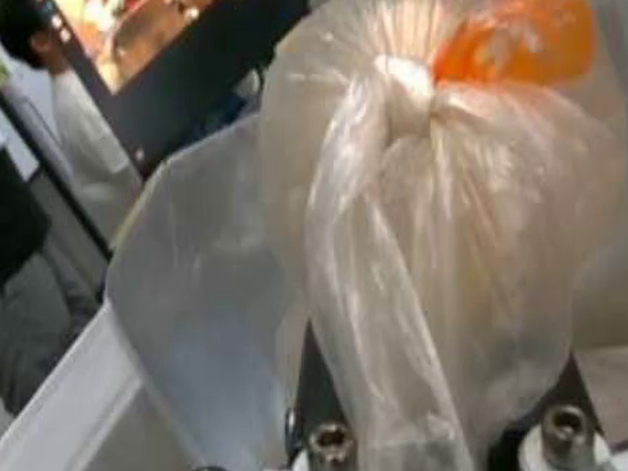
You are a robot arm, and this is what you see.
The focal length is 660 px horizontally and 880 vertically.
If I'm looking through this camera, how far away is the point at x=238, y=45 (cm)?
126.3 cm
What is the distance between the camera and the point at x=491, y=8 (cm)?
12.5 cm
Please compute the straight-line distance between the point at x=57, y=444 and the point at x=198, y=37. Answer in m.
1.018 m
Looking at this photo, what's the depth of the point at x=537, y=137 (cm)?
11.1 cm
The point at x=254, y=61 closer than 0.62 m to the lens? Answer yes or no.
no
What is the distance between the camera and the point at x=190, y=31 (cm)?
122.2 cm
